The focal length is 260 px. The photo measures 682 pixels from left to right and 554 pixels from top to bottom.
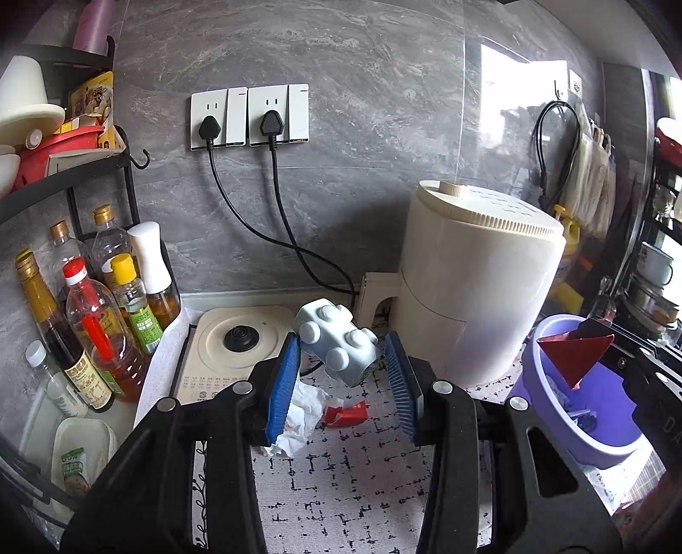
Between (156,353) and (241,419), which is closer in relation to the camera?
(241,419)

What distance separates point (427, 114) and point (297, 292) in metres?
0.375

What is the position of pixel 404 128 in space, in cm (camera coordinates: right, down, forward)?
(10.0, -22.6, 35.8)

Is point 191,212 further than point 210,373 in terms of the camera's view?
Yes

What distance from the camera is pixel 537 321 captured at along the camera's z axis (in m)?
0.462

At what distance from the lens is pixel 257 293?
17.61 inches

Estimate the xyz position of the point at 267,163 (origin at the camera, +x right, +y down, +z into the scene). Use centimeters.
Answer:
(-10.6, -16.1, 34.9)

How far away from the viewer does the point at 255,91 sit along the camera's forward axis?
0.286 m

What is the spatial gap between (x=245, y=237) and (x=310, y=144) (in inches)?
6.99

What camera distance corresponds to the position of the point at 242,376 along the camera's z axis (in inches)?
12.44

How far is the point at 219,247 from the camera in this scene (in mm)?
399

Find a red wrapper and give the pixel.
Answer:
(573, 352)

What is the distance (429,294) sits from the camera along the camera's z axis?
0.933ft

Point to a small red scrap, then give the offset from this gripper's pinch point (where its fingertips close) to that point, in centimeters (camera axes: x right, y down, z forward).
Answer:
(345,416), offset (0.7, 12.9, 13.9)

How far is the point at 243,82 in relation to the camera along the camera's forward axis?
28.0 centimetres

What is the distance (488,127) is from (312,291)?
44.9cm

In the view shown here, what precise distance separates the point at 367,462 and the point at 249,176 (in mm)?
414

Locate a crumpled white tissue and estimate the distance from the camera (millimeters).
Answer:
(305, 411), 277 millimeters

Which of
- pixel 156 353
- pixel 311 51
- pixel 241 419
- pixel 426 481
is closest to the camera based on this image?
pixel 241 419

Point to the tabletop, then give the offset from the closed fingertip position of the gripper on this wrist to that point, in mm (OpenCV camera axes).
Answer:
(341, 477), offset (2, 193, 96)

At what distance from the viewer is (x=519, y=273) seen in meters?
0.230
